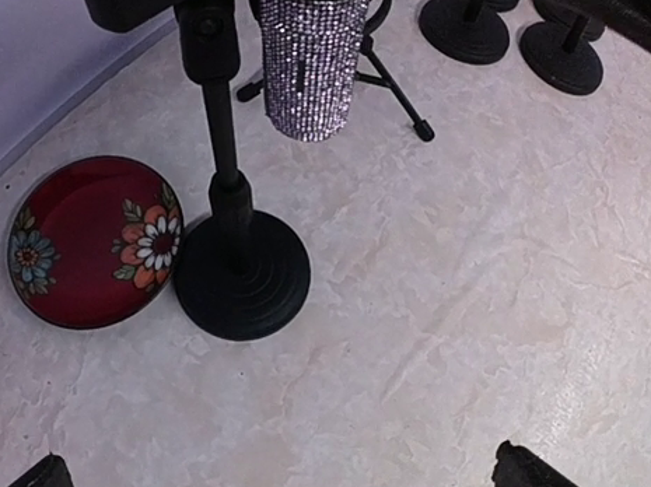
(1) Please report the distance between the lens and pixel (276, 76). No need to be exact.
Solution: In camera coordinates, pixel (276, 76) has a depth of 182 millimetres.
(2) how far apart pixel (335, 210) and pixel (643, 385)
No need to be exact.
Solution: A straight line from pixel (335, 210) to pixel (643, 385) would be 339 millimetres long.
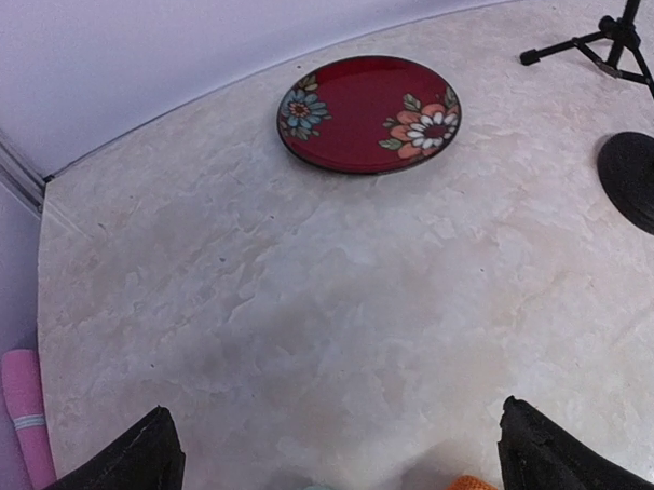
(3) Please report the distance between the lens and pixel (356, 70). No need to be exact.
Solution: In camera coordinates, pixel (356, 70) has a depth of 348 millimetres.
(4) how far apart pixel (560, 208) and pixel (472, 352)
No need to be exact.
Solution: A straight line from pixel (560, 208) to pixel (472, 352) would be 136 millimetres long.
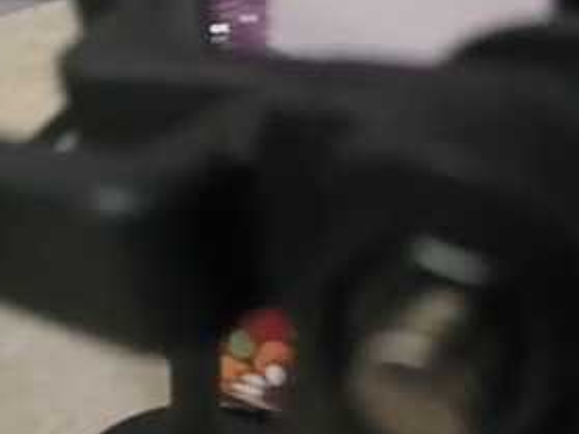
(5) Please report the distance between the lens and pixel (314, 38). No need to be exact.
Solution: In camera coordinates, pixel (314, 38) has a depth of 698 millimetres.
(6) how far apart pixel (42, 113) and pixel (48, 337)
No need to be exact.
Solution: A straight line from pixel (42, 113) to pixel (48, 337) would be 193 millimetres long.
